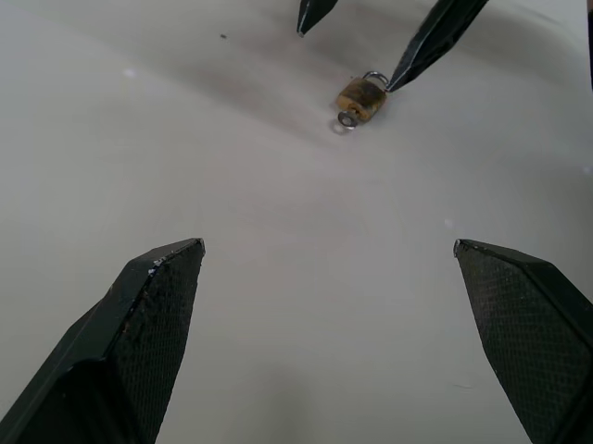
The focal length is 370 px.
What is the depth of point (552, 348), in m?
0.064
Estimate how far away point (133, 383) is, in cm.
6.1
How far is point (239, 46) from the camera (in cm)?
22.3
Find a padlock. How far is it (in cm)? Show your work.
Pixel: (361, 98)
Edges: (346, 86), (376, 112)
Apparent size = √((376 - 346)² + (112 - 86)²) = 40 px
Physical size ≈ 2.3 cm
Distance = focal length · physical size / apparent size = 370 · 2.3 / 40 = 21.3 cm
